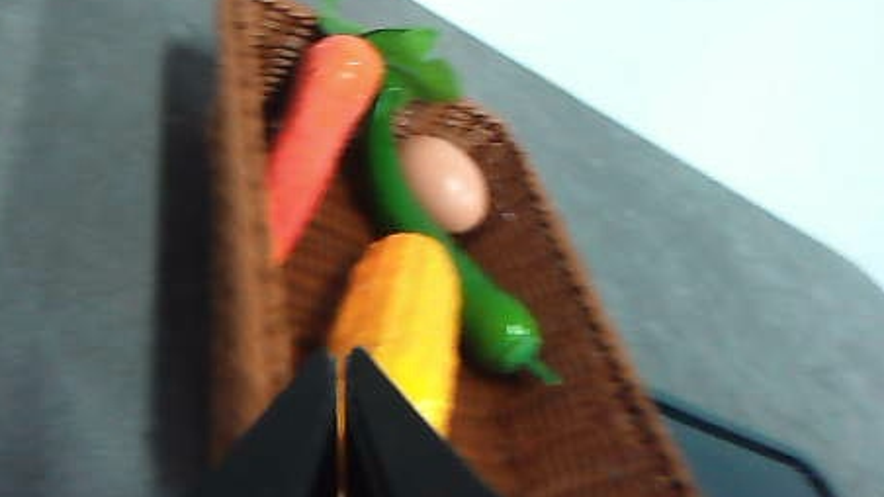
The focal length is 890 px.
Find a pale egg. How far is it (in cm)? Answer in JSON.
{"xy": [442, 182], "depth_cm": 44.9}
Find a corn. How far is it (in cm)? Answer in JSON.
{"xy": [399, 317], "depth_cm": 30.9}
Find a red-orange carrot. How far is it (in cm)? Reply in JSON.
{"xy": [317, 139], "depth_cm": 38.5}
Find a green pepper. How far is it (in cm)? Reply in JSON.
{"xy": [482, 306], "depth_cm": 38.9}
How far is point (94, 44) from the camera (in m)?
0.436
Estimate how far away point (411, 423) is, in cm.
9.8
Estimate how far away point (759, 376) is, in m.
0.648
